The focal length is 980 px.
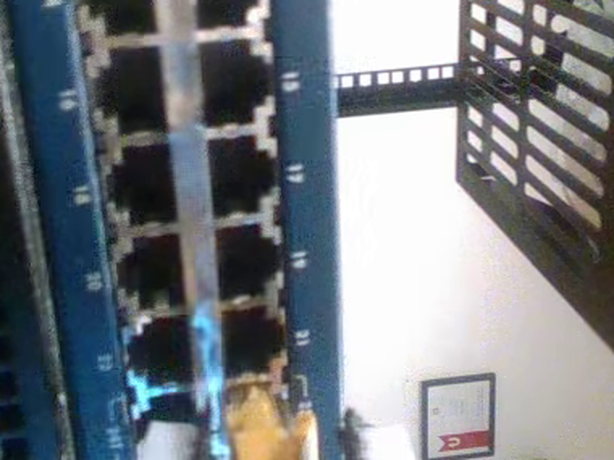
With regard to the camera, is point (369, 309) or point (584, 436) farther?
point (584, 436)

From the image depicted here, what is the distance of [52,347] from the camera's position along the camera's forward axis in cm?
14.3

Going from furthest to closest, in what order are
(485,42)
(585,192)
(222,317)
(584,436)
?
(584,436)
(485,42)
(585,192)
(222,317)

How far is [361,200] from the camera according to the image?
3.52 meters

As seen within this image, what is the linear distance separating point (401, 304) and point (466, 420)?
715mm

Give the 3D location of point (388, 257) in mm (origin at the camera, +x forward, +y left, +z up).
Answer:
(3659, -303, -102)

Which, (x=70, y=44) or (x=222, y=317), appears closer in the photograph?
(x=70, y=44)

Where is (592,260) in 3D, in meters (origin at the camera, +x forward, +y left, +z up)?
(0.422, -0.121, -0.013)

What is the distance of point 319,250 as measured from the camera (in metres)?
0.15

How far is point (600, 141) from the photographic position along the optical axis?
40.1 cm

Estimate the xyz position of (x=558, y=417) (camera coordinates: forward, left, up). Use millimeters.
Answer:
(4188, -1058, -790)

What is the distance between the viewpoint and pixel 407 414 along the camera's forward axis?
4014 mm

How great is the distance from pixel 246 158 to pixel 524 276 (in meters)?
3.79

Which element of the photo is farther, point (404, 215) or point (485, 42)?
point (404, 215)

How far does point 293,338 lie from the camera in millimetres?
156

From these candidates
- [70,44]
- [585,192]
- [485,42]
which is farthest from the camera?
[485,42]

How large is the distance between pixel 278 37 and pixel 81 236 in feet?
0.13

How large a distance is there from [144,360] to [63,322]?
1.5cm

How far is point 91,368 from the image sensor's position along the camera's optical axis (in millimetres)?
150

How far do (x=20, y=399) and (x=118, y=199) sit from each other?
0.105 feet

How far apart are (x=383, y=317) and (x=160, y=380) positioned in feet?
12.07

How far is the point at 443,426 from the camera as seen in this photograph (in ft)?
13.68

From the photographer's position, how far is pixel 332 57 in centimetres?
14.0
